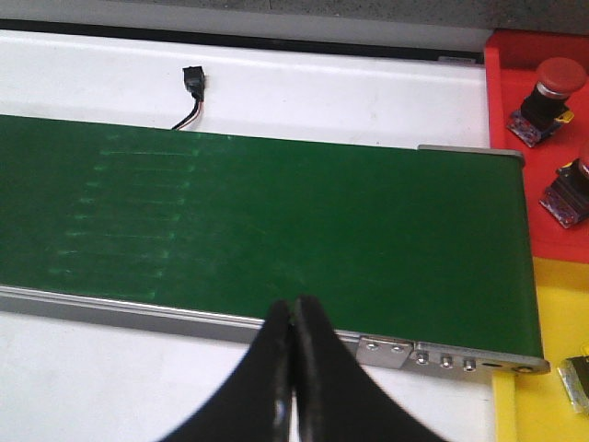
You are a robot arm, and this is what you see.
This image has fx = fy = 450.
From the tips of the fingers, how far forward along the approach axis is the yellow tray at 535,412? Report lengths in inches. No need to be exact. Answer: About 6 in
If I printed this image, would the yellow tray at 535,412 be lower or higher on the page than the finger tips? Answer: Lower
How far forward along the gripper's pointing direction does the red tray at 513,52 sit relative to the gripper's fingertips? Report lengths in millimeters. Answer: About 386 mm
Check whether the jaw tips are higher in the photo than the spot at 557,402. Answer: Yes
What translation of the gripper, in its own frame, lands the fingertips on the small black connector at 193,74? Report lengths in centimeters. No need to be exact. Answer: 11 cm left, 4 cm up, 40 cm forward
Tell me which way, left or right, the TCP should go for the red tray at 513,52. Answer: Right
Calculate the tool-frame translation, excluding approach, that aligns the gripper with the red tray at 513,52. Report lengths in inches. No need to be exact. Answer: 8 in right, 2 in up
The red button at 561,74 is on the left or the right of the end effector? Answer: Right
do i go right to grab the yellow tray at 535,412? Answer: Yes
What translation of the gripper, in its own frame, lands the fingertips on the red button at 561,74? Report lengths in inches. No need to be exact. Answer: 8 in right, 2 in up, 11 in forward
